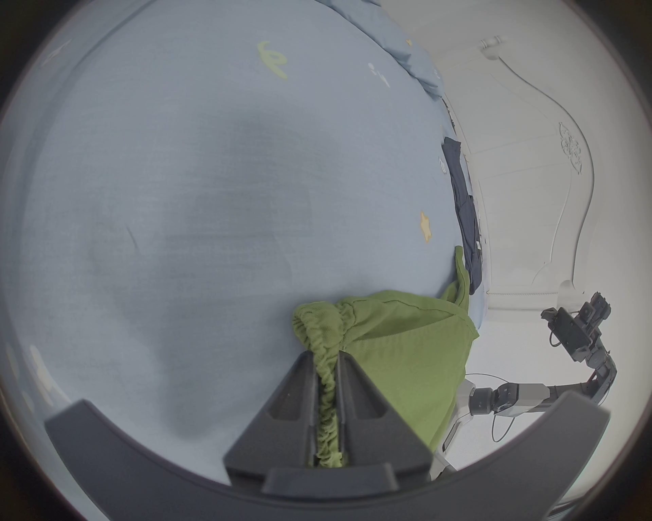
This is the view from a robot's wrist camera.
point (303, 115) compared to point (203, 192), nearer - point (203, 192)
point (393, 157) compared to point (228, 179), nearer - point (228, 179)
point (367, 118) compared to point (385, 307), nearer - point (385, 307)
